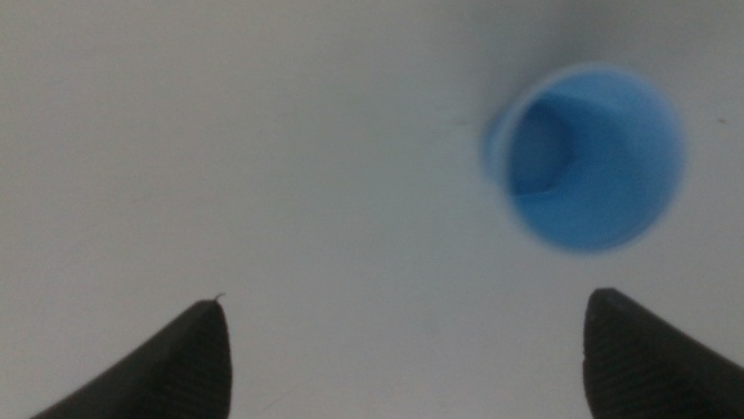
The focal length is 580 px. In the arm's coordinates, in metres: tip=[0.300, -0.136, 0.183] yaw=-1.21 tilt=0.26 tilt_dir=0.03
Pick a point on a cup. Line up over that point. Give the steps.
Cup: pixel (588, 156)
Where the gripper would land: (371, 204)
Offset right in the image: about 0.100 m
Offset up in the image: about 0.019 m
Image right, in the arm's axes = (cos(yaw), sin(yaw)) = (cos(-1.21), sin(-1.21)) = (0.353, -0.936)
Image up, in the arm's axes = (-sin(yaw), cos(yaw)) = (0.936, 0.353)
Move = offset right * image right + offset up * image up = 0.100 * (0.353, -0.936) + 0.019 * (0.936, 0.353) = (0.053, -0.087) m
Goal = tip + move = (0.300, -0.136) + (0.053, -0.087) = (0.353, -0.223) m
Length of the move = sqrt(0.053^2 + (-0.087)^2) = 0.102 m
Lined up to begin with (within 0.02 m)? 0.102 >= 0.02, so no
